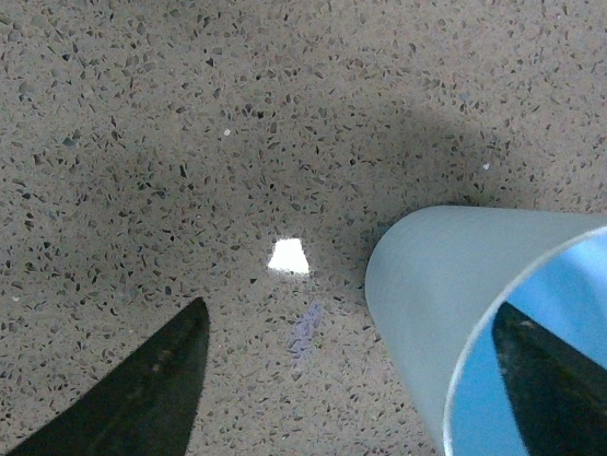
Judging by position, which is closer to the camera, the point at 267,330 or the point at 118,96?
the point at 118,96

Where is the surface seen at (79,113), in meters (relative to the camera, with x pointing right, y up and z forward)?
(-0.068, 0.035, 0.133)

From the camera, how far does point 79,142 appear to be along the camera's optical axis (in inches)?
5.28

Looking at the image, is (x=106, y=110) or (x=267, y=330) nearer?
(x=106, y=110)

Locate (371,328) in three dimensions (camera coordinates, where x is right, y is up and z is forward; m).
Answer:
(0.026, -0.039, 0.168)

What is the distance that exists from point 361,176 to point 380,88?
0.101 feet

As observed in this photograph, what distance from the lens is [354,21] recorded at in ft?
0.477

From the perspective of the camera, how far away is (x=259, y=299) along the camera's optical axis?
0.510 ft

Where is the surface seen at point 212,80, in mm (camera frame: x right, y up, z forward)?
(-29, 47, 139)

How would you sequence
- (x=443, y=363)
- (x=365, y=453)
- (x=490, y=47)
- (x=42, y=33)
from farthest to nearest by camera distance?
1. (x=365, y=453)
2. (x=490, y=47)
3. (x=42, y=33)
4. (x=443, y=363)

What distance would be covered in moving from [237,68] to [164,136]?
0.032 meters

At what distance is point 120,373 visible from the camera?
0.073 meters

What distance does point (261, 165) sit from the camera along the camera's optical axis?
0.483 feet

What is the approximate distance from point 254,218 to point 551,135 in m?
0.119

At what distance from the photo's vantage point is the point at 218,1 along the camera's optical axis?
0.445 ft

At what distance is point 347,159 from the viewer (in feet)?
0.502

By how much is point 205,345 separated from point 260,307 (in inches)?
2.32

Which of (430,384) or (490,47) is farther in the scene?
(490,47)

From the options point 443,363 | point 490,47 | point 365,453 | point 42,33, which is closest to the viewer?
point 443,363

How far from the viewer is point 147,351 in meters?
0.079

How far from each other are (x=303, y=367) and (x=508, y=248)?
96 millimetres

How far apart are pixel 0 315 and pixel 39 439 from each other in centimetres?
9.8

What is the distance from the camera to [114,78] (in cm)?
13.3
